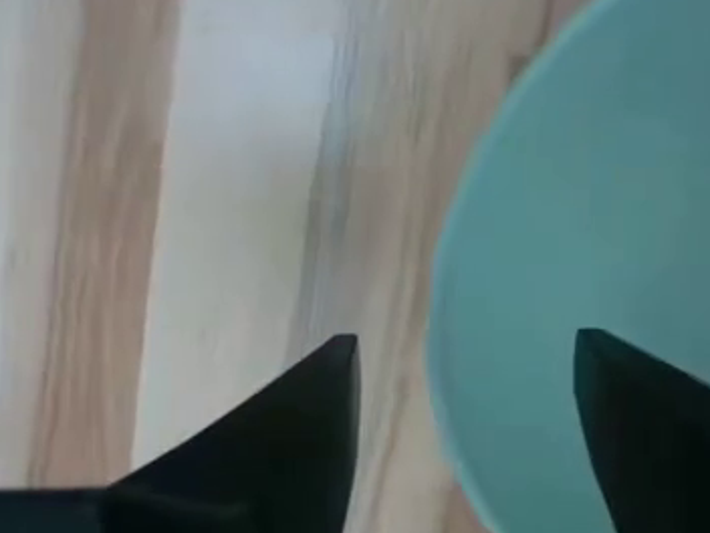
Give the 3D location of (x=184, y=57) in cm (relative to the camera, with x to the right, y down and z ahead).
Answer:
(-4.7, -5.8, 18.2)

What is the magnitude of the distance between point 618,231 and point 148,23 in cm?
14.1

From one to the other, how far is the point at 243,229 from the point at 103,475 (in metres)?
0.096

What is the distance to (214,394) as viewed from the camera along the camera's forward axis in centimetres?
20.8

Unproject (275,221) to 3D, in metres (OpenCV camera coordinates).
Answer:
(-0.023, -0.013, 0.192)

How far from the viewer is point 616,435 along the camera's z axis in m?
0.087

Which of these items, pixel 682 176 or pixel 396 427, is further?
pixel 396 427

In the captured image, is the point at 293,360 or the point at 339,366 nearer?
the point at 339,366

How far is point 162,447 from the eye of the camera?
21.4 centimetres

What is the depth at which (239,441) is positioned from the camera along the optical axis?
7.0cm

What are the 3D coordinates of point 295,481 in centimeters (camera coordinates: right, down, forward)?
(-0.6, 2.2, 6.9)

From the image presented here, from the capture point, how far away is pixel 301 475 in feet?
0.233

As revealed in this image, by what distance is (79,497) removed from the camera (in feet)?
0.122

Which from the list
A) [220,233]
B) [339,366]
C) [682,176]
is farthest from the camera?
[220,233]

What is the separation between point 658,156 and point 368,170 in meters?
0.079

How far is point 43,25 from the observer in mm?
183

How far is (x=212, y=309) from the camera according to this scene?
0.657 feet

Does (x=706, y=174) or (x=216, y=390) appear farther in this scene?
(x=216, y=390)

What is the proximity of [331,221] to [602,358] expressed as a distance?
11.0 centimetres

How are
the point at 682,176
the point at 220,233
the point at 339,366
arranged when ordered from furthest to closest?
the point at 220,233 → the point at 682,176 → the point at 339,366

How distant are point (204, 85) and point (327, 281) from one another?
0.214ft

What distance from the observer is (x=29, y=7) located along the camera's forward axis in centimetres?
18.2
